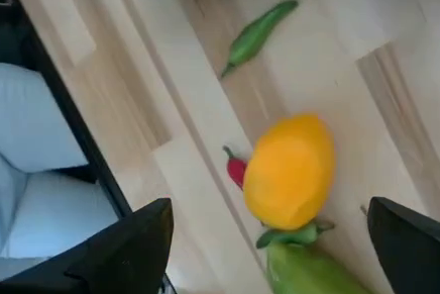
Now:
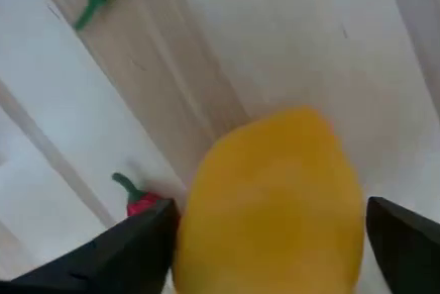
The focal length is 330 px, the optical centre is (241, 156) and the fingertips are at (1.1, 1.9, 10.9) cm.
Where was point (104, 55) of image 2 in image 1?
[229, 91]
